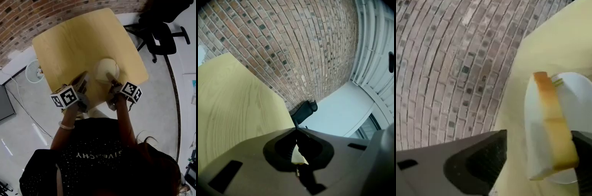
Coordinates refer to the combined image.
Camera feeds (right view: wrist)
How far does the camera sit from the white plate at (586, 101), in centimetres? I'd estimate 10.3 centimetres.
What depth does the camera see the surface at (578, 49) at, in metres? 0.133 metres or so.
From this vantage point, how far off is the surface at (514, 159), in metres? The camera is 0.292 metres from the surface at (514, 159).
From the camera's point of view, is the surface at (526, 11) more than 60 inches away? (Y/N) N
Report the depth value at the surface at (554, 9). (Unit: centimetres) Maybe 63.4 centimetres.
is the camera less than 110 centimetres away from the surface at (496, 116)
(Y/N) Y
